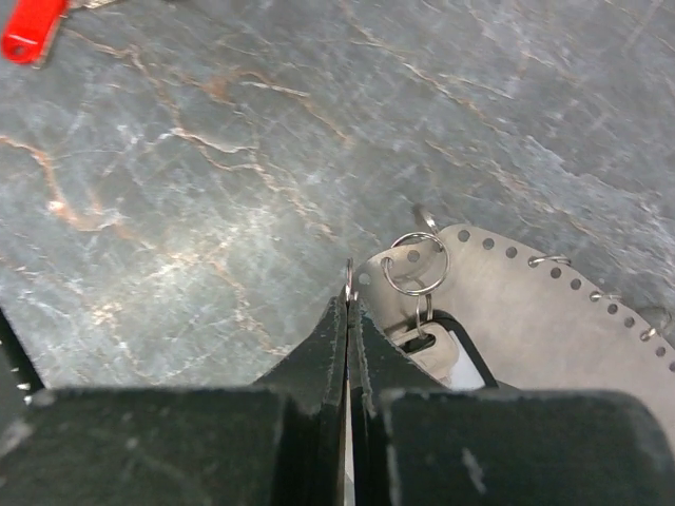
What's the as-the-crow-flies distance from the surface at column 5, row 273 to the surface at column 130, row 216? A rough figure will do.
My estimate is 61 mm.
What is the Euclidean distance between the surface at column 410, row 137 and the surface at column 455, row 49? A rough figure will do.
Best guess: 50 mm.
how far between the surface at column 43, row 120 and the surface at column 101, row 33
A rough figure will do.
About 51 mm apart.
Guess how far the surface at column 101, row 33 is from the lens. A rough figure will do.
I'd say 225 mm.
